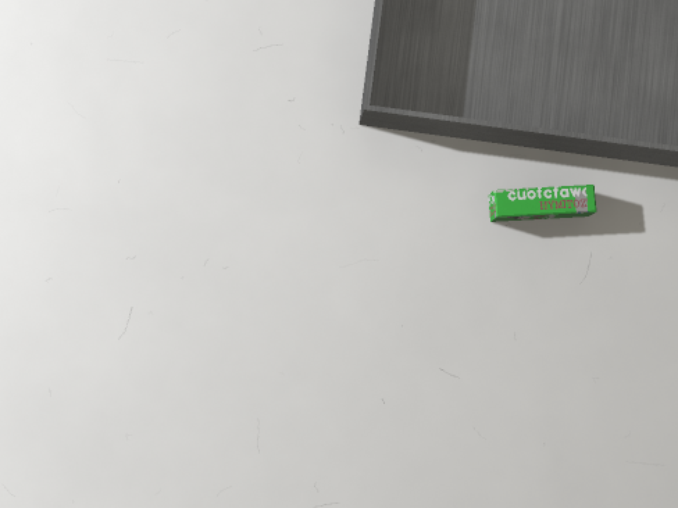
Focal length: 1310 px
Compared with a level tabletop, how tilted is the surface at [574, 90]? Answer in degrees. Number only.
0
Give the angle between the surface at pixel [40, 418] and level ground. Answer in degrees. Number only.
0
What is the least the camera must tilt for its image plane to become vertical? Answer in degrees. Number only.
83
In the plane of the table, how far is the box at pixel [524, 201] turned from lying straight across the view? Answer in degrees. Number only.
4
